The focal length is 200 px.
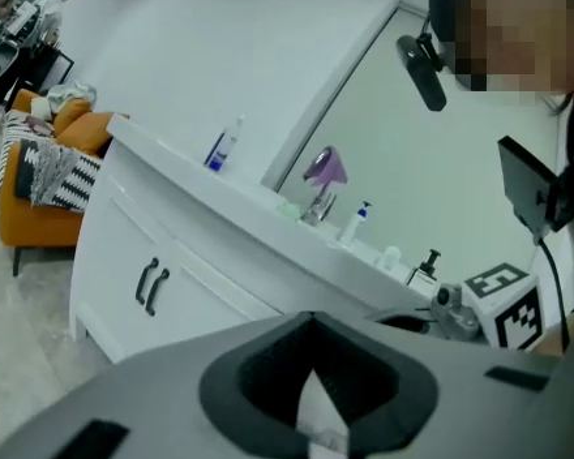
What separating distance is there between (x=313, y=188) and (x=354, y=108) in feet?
1.621

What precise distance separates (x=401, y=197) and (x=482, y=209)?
19.24 inches

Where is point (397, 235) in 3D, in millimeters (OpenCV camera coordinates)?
(528, 34, 857)

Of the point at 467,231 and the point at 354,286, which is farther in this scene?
the point at 467,231

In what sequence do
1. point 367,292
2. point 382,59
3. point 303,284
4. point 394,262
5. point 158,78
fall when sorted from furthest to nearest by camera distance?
point 158,78
point 382,59
point 394,262
point 303,284
point 367,292

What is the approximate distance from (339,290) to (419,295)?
4.58 inches

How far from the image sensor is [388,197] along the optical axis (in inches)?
34.06

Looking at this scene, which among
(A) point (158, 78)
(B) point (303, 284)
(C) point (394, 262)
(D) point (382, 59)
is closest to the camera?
(B) point (303, 284)

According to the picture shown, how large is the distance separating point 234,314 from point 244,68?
3.702ft

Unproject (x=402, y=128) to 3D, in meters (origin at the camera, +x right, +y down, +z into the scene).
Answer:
(0.592, -0.529, 0.840)

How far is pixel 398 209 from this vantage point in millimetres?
854

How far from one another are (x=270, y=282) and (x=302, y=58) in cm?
105.1

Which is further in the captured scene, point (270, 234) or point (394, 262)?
point (394, 262)

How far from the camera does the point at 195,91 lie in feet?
3.017

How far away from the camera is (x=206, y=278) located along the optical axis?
345 mm

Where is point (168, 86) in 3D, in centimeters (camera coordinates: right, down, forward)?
(-76.0, -86.2, 97.4)

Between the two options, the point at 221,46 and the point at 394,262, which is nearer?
the point at 394,262

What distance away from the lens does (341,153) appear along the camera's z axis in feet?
2.997

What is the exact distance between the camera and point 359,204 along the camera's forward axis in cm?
89.7

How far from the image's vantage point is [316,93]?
0.766 m

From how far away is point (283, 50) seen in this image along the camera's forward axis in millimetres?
805

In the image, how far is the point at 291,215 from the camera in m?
0.650

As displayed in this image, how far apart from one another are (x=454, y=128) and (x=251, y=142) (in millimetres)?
1090
